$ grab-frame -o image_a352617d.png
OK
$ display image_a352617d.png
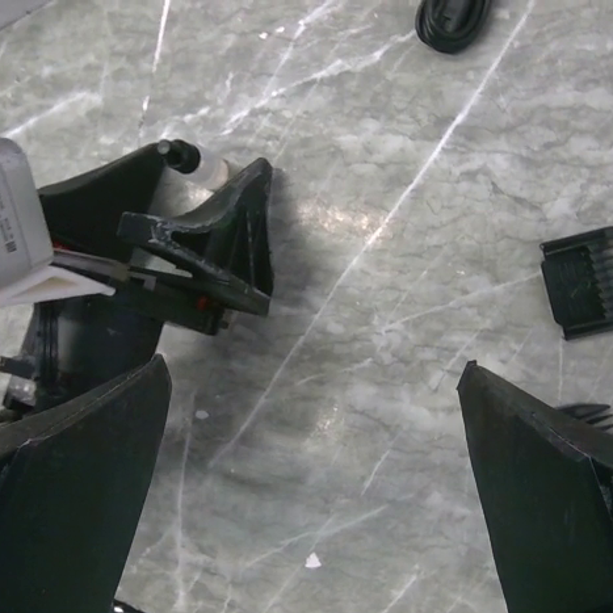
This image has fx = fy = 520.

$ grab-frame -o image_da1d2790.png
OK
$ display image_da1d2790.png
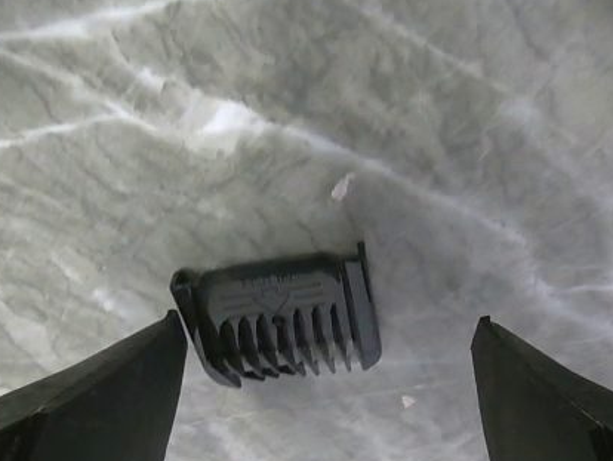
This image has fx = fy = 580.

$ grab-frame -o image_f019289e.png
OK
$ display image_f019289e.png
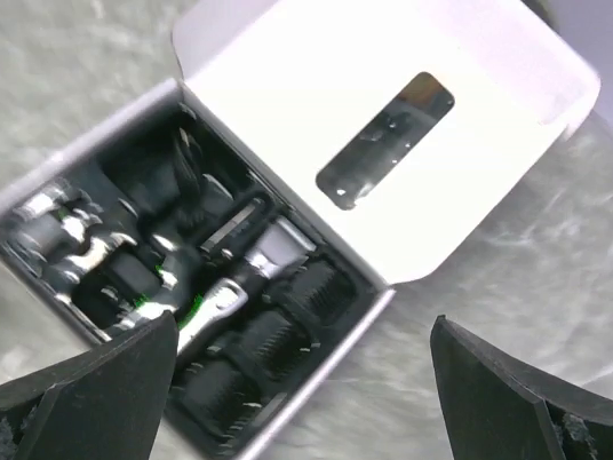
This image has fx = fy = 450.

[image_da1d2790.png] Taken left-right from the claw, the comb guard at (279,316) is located 1.2 centimeters left.
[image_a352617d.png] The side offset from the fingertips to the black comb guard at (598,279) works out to 13.2 centimeters right.
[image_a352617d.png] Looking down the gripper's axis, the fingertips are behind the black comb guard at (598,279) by 8.9 centimeters.
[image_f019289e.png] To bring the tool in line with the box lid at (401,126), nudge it right.
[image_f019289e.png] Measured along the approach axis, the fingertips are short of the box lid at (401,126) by 27.8 centimeters.
